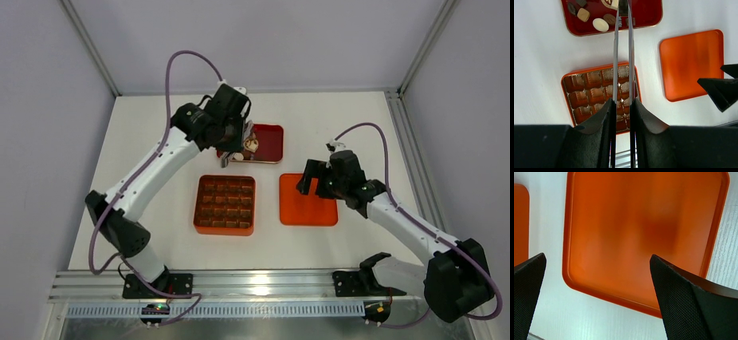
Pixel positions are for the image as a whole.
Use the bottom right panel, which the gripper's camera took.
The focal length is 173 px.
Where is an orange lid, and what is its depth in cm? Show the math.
Position in the image: (643, 220)
Opposite edges: (564, 231), (714, 241)
Apparent size = √((714 − 564)² + (241 − 231)²) = 150 px
True size ≈ 19.3 cm
Distance = focal length × true size ÷ apparent size = 173 × 19.3 ÷ 150 = 22.3 cm
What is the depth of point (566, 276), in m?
0.270
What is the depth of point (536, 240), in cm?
28.8
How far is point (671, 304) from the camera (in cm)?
10.7
